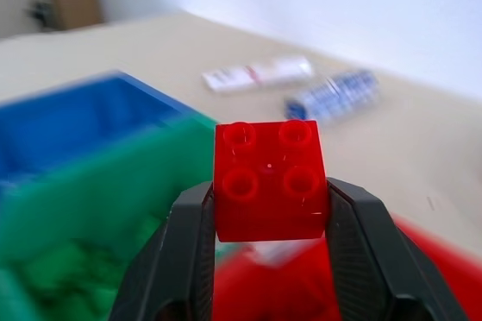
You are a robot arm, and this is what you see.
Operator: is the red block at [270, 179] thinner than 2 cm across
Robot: Nope
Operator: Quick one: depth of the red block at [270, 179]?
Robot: 3.7 in
